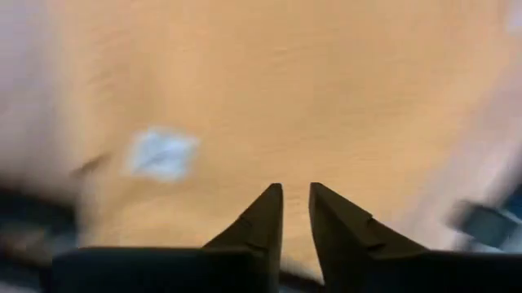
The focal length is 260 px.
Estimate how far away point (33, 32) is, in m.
0.16
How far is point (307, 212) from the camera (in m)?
0.21
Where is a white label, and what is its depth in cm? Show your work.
Position in the image: (163, 155)
Endpoints: (129, 148), (192, 160)
Apparent span = √((192 − 129)² + (160 − 148)²) = 64 px
True span ≈ 4.4 cm
Distance from the camera = focal length × true span ÷ apparent span = 260 × 4.4 ÷ 64 = 17.9 cm
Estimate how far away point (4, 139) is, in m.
0.17
